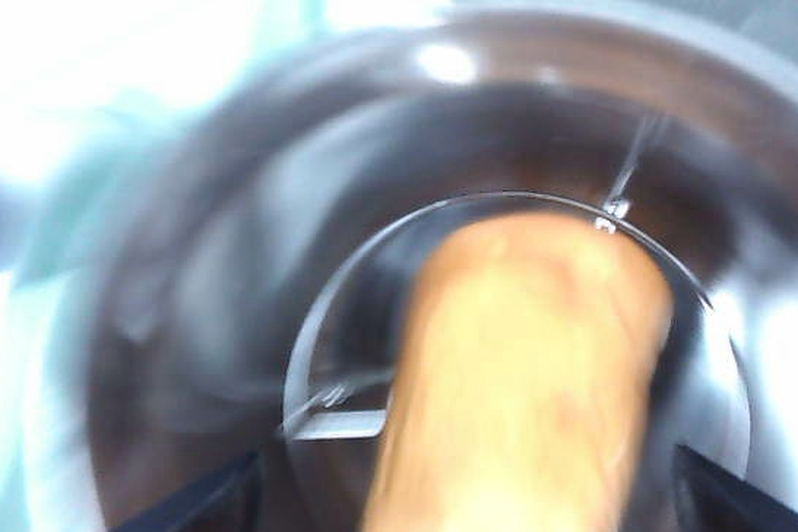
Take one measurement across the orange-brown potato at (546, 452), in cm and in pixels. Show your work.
Real span ≈ 4.5 cm
Edges: (387, 416), (635, 473)
Apparent span = √((635 − 387)² + (473 − 416)²) = 254 px
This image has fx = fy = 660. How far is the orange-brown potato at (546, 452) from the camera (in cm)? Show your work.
Distance from the camera = focal length × real span ÷ apparent span = 660 × 4.5 ÷ 254 = 11.7 cm
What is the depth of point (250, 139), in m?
0.117
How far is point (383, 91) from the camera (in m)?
0.115
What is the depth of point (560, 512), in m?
0.111
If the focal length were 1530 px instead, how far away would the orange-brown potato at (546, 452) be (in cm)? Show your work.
Distance from the camera = focal length × real span ÷ apparent span = 1530 × 4.5 ÷ 254 = 27.1 cm
